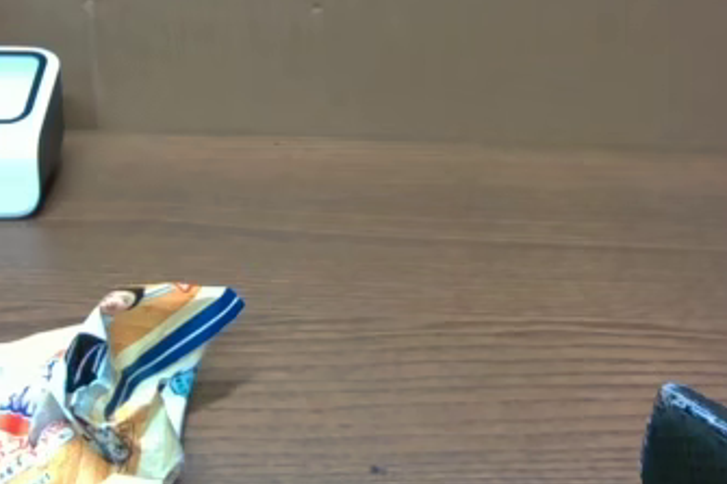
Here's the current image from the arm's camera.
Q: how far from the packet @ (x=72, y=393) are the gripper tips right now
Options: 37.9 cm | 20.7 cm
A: 20.7 cm
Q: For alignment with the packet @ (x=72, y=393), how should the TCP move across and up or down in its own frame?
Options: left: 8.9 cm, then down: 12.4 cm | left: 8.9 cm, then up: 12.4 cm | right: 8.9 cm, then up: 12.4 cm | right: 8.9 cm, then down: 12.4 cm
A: left: 8.9 cm, then down: 12.4 cm
